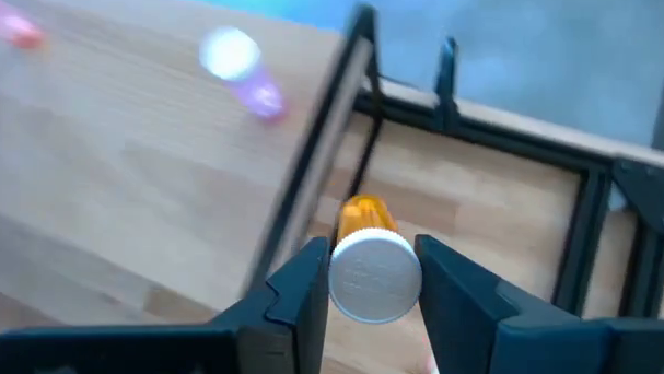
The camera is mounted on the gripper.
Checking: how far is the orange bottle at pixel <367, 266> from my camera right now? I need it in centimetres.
Approximately 9.4 centimetres.
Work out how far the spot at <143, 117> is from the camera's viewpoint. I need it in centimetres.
About 25.1 centimetres.
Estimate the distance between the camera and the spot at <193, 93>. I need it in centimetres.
Its depth is about 24.9 centimetres.
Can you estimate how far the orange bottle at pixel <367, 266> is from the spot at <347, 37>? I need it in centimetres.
Around 16.3 centimetres, point to point.
